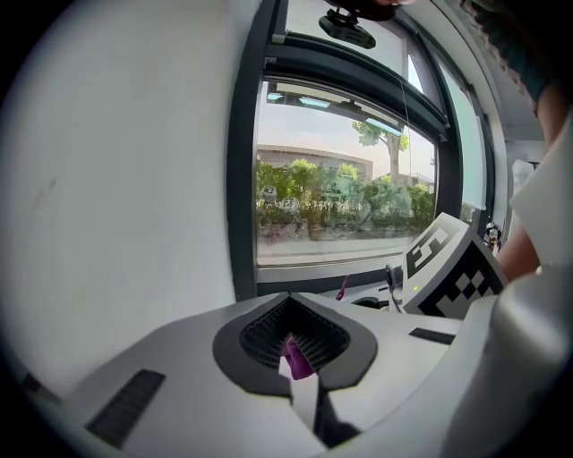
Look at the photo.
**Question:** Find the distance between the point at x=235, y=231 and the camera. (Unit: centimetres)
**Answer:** It's roughly 23.1 centimetres from the lens.

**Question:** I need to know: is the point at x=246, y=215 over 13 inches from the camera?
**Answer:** no

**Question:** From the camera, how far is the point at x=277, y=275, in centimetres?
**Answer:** I'd say 35.4 centimetres.

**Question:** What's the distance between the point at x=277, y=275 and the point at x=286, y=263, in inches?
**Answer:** They're about 2.7 inches apart.

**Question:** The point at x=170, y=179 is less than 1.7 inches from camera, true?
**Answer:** no

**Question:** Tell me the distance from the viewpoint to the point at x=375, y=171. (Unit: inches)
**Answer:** 16.1 inches.

